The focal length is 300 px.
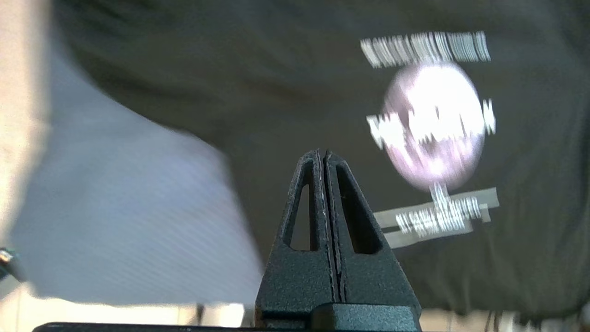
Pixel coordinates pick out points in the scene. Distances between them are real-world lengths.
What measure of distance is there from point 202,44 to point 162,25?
0.099 ft

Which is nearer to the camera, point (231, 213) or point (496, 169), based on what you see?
point (231, 213)

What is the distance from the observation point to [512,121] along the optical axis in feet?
1.181

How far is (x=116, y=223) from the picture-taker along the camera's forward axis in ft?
0.912

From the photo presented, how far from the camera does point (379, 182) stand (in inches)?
12.60

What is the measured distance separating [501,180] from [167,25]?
1.295 ft

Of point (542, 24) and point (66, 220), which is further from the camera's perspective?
point (542, 24)

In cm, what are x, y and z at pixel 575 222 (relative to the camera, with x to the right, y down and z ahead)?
(38.1, 7.2, 40.5)

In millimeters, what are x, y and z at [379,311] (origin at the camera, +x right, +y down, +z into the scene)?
(19, 32, 67)

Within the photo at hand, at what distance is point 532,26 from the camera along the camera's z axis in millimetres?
346

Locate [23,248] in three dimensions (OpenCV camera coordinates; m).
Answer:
(-0.266, 0.076, 0.290)

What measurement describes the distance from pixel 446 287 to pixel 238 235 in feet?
0.852

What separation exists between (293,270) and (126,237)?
26.4cm

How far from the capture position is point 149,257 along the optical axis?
294 millimetres

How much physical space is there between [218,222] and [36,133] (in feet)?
0.596

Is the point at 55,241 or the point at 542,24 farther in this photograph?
the point at 542,24

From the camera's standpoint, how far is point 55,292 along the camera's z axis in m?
0.304

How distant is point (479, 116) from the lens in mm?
346

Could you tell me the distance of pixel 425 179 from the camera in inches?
13.16

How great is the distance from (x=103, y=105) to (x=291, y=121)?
0.546 feet

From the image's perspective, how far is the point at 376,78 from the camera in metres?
0.305
